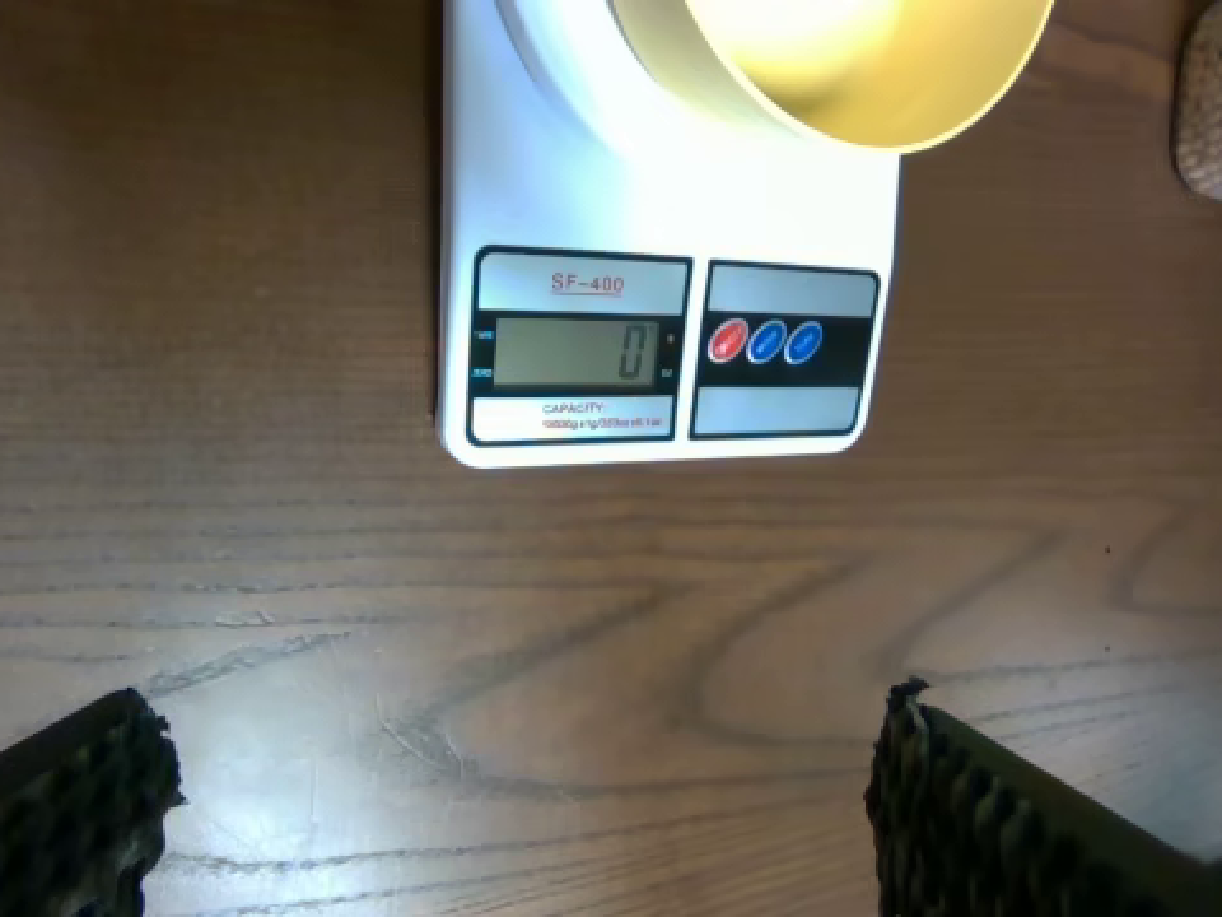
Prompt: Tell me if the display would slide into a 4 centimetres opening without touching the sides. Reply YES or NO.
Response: YES

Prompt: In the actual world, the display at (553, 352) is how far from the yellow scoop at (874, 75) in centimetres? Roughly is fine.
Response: 12

